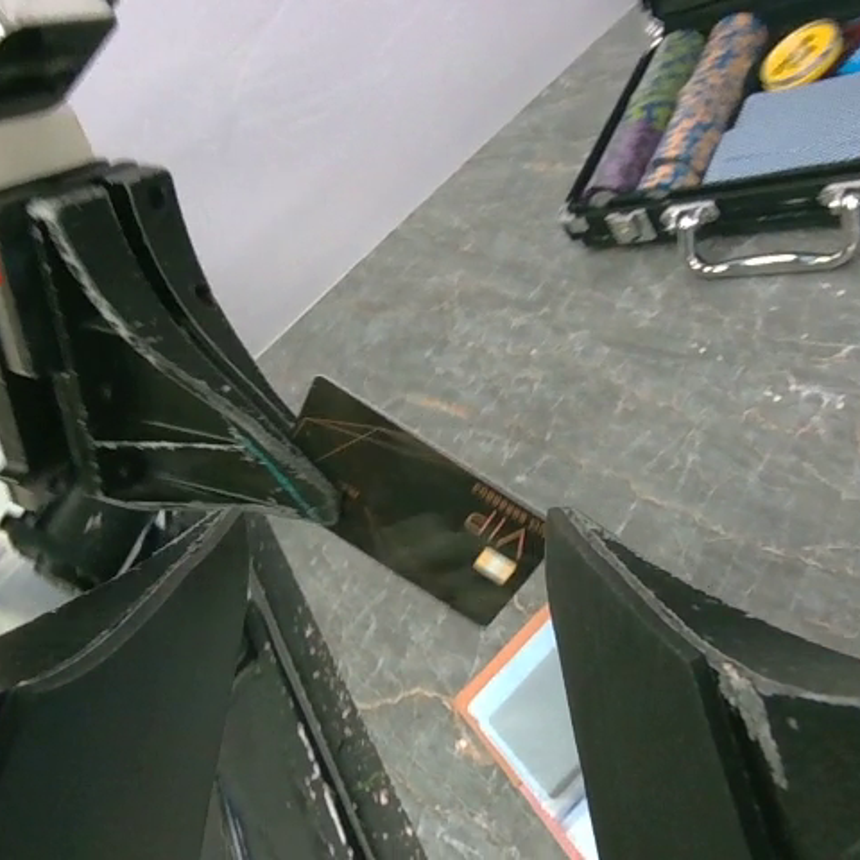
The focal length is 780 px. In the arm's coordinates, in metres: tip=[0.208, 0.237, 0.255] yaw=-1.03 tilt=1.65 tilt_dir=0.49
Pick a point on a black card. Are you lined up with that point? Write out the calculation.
Black card: at (430, 520)
Spot straight below the gripper: (742, 857)
Gap right in the image ≈ -0.029 m
Gap up in the image ≈ 0.053 m
Image right, in the arm's axes = (cos(yaw), sin(yaw)) = (cos(-1.03), sin(-1.03)) = (0.515, -0.857)
Image up, in the arm's axes = (-sin(yaw), cos(yaw)) = (0.857, 0.515)
Move = gap right × image right + gap up × image up = -0.029 × (0.515, -0.857) + 0.053 × (0.857, 0.515) = (0.030, 0.052) m
Goal = tip + move = (0.208, 0.237) + (0.030, 0.052) = (0.238, 0.289) m
Length of the move = √(0.030² + 0.052²) = 0.060 m
Lined up (within 0.02 m)? 0.060 ≥ 0.02, so no
